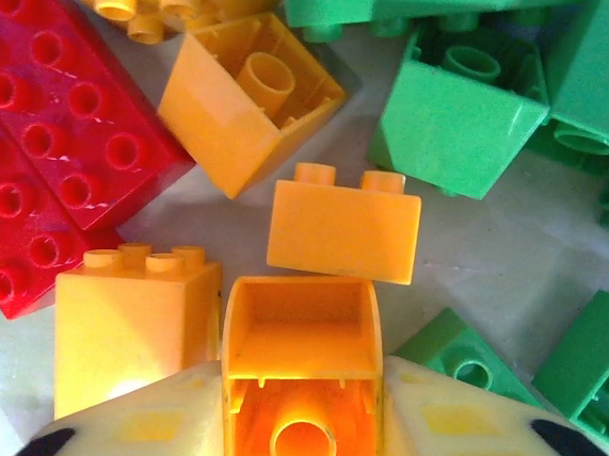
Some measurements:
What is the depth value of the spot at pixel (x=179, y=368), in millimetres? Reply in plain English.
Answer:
That's 95 millimetres.
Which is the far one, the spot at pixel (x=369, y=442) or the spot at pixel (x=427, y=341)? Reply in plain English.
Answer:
The spot at pixel (x=427, y=341) is the farther one.
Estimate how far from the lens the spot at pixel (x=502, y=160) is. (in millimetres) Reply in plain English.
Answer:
96 millimetres.
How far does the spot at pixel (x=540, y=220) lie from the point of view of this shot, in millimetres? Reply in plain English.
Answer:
Roughly 117 millimetres from the viewpoint.
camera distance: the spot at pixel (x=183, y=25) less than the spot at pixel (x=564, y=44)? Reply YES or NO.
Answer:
NO
